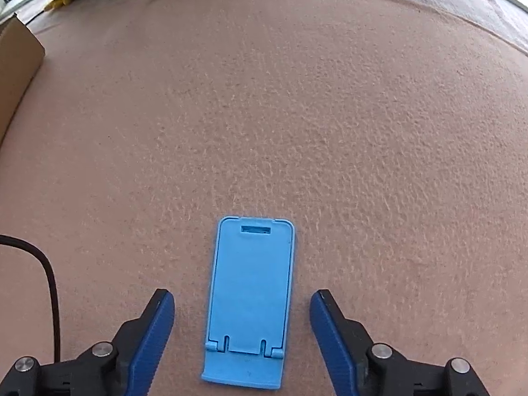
Question: Range to the light blue phone stand in cm?
Answer: 12.3 cm

Question: For my lab report, what is the width of the light blue phone stand in cm?
Answer: 3.7 cm

